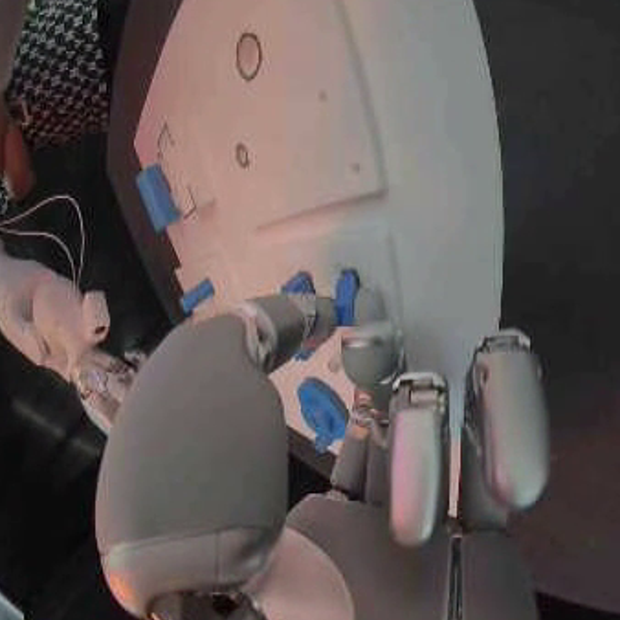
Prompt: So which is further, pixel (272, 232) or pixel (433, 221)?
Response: pixel (272, 232)

